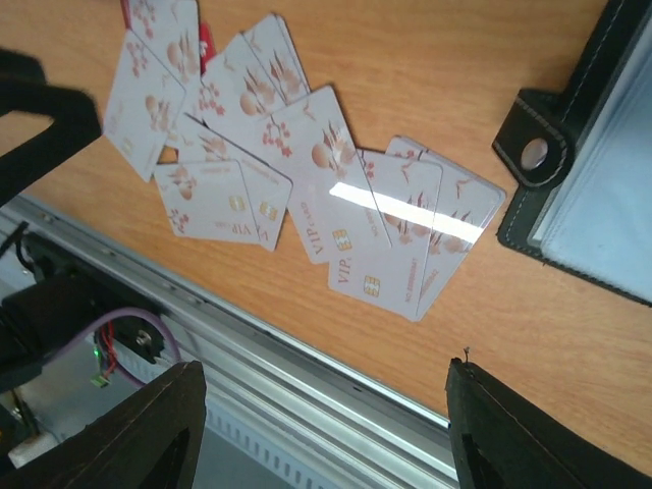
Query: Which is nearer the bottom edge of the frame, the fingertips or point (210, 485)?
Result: point (210, 485)
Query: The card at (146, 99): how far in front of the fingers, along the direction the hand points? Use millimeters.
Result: 196 mm
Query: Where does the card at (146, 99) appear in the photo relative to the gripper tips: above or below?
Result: above
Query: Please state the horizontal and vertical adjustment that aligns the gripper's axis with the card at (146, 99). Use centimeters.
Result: 11.5 cm to the left, then 4.3 cm up
